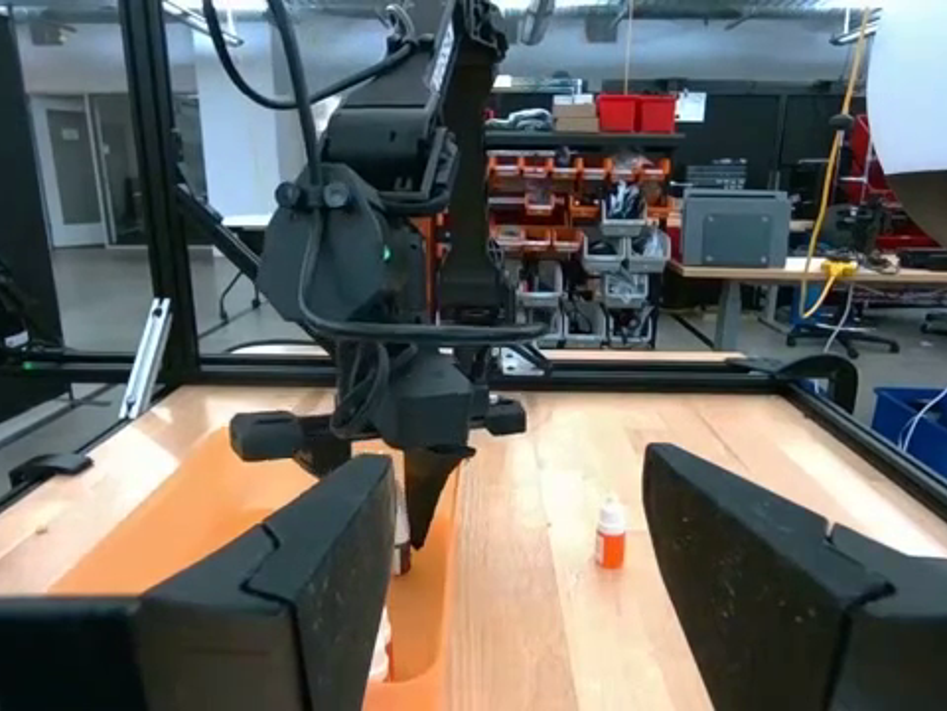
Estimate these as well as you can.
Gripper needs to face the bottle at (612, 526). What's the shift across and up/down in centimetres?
9.0 cm to the right and 19.8 cm down.
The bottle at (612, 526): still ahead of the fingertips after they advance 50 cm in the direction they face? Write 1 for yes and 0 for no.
0
